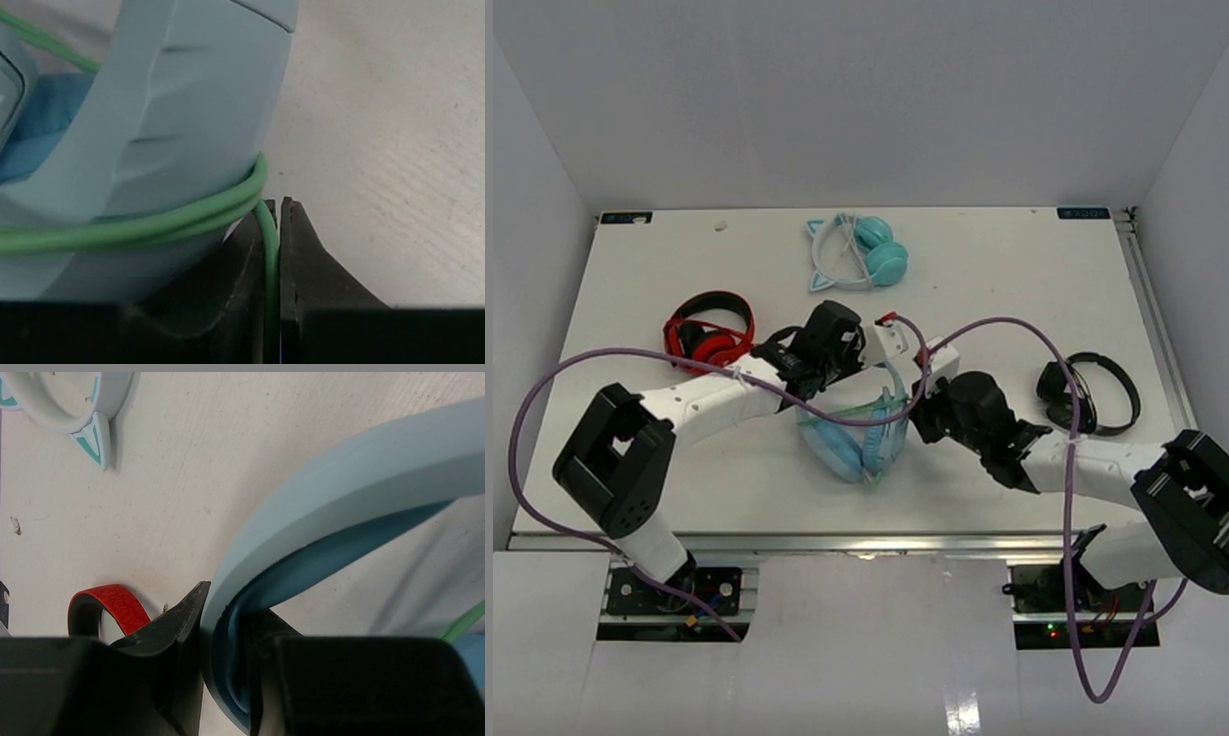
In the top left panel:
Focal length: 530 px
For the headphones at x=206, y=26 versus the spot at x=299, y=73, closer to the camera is the headphones at x=206, y=26.
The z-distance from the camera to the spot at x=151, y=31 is 89 mm.
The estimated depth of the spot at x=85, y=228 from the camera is 93 mm.
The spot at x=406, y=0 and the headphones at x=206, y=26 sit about 143 mm from each other.
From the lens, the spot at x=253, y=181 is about 110 mm away.
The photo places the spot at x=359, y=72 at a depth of 205 mm.
